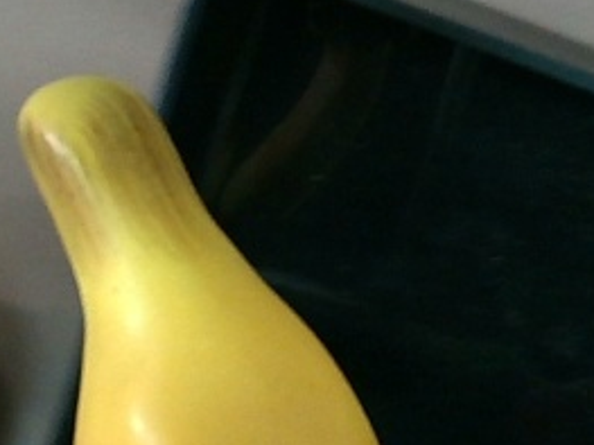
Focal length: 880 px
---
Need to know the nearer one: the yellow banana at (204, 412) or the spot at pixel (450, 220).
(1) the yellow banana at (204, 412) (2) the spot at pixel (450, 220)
1

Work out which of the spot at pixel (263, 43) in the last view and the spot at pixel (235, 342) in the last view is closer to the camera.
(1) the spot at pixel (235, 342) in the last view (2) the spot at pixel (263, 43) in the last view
1

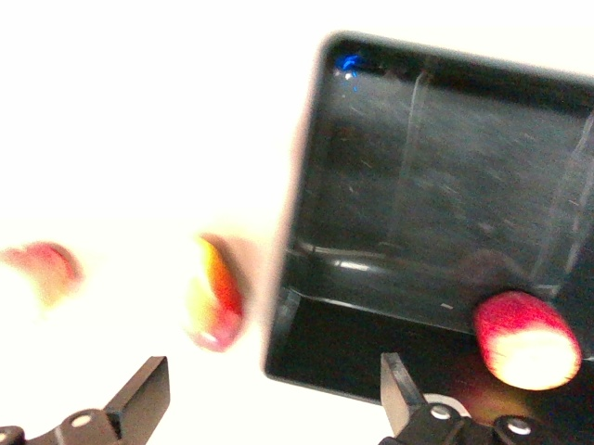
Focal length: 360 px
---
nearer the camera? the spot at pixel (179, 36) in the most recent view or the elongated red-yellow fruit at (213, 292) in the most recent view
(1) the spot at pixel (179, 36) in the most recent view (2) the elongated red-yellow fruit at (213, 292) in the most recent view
1

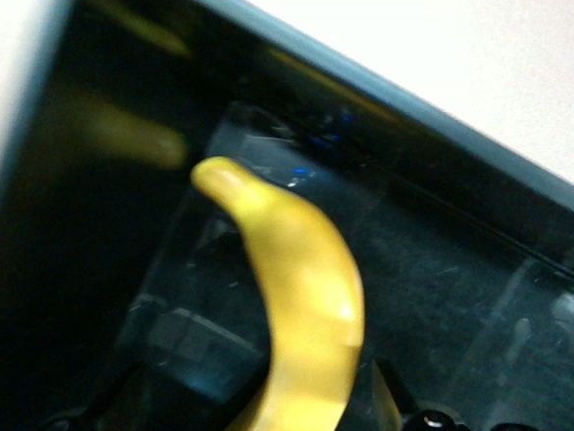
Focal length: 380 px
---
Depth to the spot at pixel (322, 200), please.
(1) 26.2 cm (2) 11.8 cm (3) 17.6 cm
3

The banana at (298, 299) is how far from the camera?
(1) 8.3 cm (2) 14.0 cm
2

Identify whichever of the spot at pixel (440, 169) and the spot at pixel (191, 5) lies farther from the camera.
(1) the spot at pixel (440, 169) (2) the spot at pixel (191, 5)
1

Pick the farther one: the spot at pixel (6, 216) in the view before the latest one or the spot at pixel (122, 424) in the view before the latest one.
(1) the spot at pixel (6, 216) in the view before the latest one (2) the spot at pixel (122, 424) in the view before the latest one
1

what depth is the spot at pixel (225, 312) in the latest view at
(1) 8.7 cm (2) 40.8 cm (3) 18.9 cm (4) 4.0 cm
3

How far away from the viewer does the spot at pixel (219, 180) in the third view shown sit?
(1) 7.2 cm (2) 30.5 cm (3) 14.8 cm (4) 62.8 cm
3

